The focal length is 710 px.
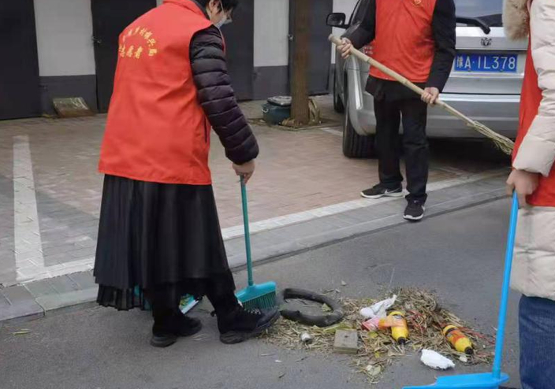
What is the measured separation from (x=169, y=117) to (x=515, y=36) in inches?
55.7

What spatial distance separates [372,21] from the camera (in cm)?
535

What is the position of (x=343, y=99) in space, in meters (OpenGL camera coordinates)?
(0.83, 1.20, -8.87)

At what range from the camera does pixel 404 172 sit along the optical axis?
686cm

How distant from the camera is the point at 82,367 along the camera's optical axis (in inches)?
128

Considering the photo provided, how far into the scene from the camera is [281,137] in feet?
28.3

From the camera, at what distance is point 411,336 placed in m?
3.52

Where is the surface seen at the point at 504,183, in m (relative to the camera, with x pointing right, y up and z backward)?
(2.10, 0.10, -6.56)

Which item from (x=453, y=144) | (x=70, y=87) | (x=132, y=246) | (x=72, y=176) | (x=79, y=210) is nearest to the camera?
(x=132, y=246)

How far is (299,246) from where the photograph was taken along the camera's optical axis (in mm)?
4771

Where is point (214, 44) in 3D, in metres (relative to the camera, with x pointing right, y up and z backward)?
(-0.26, 0.63, -2.95)

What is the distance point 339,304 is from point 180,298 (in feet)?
3.29

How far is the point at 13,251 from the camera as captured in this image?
4.60 m

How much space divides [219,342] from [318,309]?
0.63m

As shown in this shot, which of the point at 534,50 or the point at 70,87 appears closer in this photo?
the point at 534,50

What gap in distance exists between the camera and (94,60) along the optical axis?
10.0 m

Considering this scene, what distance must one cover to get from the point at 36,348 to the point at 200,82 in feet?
5.09

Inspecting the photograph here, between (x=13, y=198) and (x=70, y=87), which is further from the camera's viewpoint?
(x=70, y=87)

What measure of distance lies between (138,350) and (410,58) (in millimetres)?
2955

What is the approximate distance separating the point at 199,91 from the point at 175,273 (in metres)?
0.80

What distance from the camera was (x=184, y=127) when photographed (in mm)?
2997

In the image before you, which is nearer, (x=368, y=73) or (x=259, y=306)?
(x=259, y=306)

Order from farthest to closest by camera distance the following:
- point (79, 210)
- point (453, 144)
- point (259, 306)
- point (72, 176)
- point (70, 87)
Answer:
point (70, 87)
point (453, 144)
point (72, 176)
point (79, 210)
point (259, 306)
